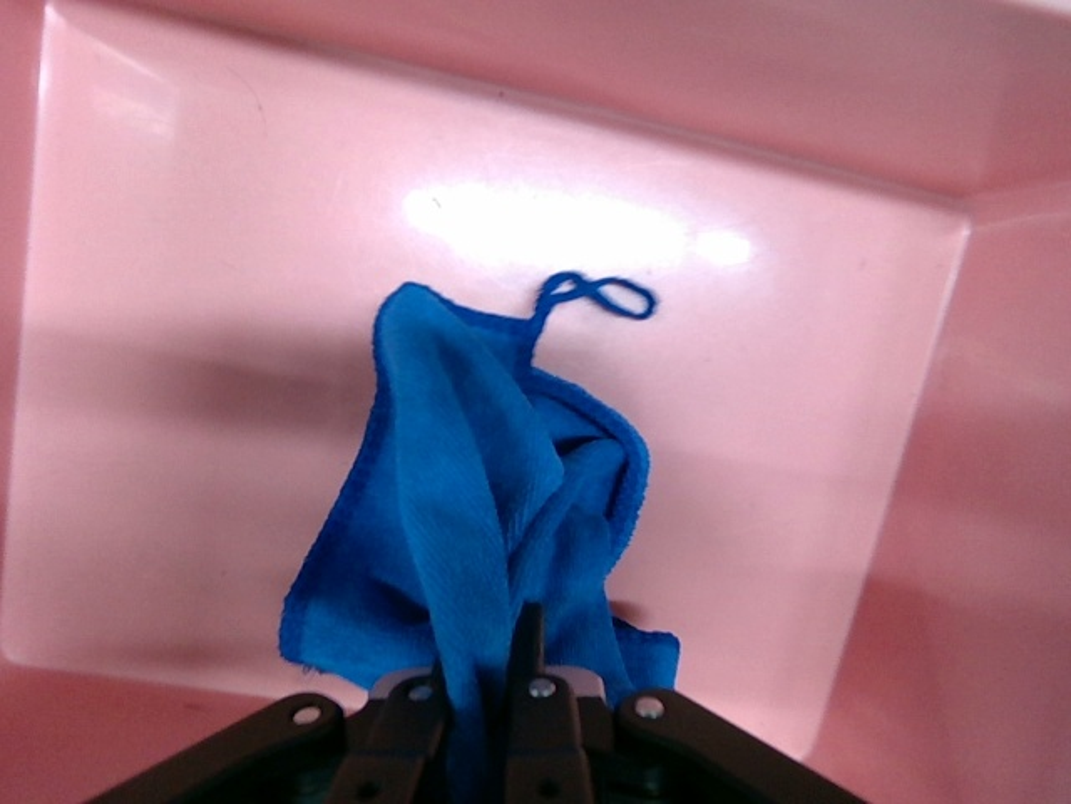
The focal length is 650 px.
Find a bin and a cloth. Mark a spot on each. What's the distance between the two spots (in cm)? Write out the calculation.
Bin: pixel (830, 180), depth ≈ 20.6 cm
Cloth: pixel (471, 535), depth ≈ 13.5 cm
Gap across the image ≈ 14.6 cm
Depth gap = 20.6 - 13.5 = 7.1 cm
Straight-line distance = √(gap across the image² + depth gap²) = √(14.6² + 7.1²) = 16.2 cm
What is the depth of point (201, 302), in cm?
20.1
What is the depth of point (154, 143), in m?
0.19
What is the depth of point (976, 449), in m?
0.20
